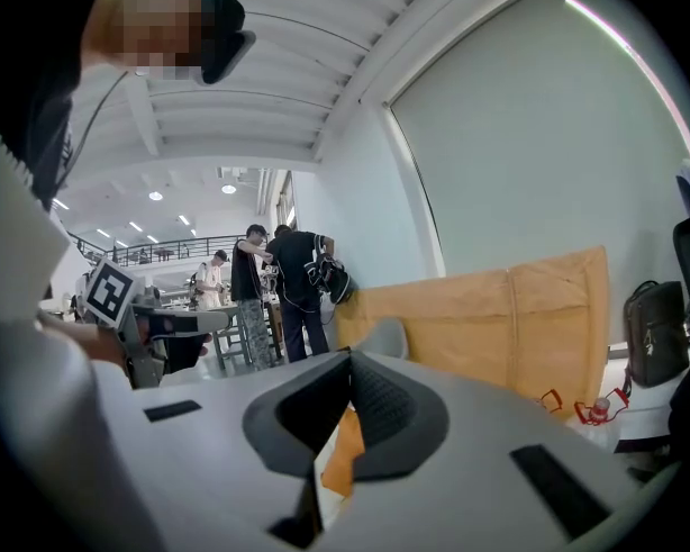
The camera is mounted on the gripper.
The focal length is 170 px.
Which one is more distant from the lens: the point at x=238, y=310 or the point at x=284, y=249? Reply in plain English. The point at x=238, y=310 is more distant.
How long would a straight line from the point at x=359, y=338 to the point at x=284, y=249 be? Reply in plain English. Somewhere around 110cm.
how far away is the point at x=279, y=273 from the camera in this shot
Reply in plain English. It's roughly 152cm from the lens.
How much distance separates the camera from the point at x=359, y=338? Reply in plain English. About 157cm.
